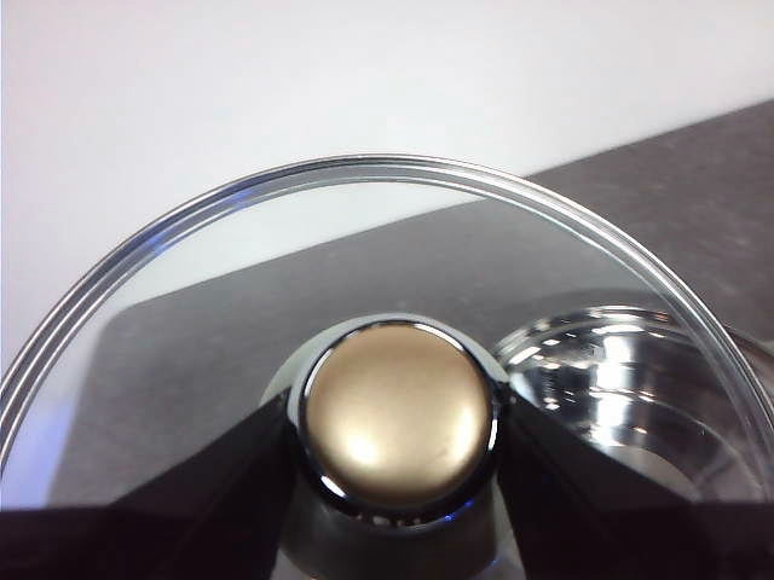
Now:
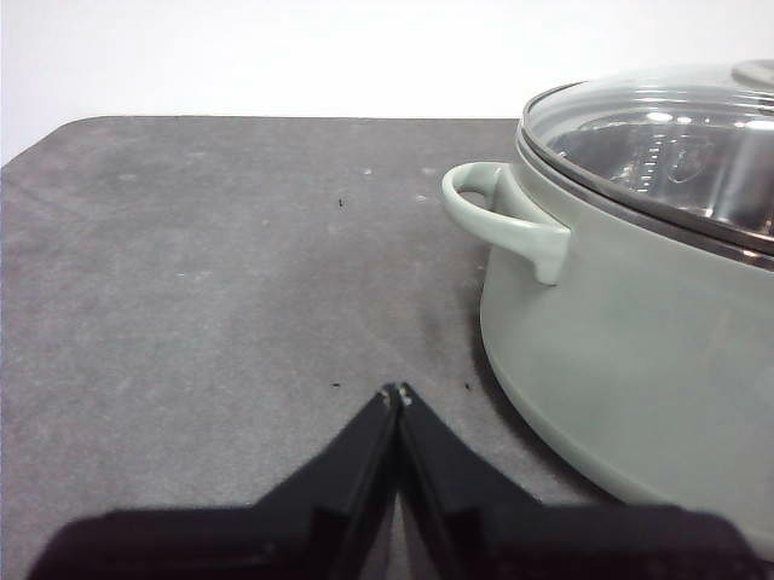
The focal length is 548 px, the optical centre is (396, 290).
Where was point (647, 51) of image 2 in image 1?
[567, 122]
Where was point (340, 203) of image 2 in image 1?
hidden
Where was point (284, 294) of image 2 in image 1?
hidden
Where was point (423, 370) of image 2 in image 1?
hidden
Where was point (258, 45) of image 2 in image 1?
[239, 222]
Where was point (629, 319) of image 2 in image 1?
out of view
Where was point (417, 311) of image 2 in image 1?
hidden
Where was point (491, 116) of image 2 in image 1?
[448, 209]
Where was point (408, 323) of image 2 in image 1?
hidden
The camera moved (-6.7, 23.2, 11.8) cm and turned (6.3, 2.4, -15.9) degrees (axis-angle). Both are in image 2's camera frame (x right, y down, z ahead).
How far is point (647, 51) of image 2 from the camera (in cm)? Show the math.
Same point in image 1: (567, 122)
Lens distortion: small
With the camera's turn undone = (567, 122) rotated by (-6.3, -2.4, 15.9) degrees = (569, 235)
Disparity in y = 235 − 51 = 184 px
Pixels from centre = 235 − 290 = -55 px
Depth = (focal length × move down − pixels from centre × move ahead) / disparity = (548 × 23.2 − (-55) × 11.8) / 184 = (12713.6 − (-649)) / 184 = 13362.6 / 184 = 72.6 cm
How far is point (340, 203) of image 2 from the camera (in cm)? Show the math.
Same point in image 1: hidden, so can't triangulate
Depth by eye ≈ 50.7 cm
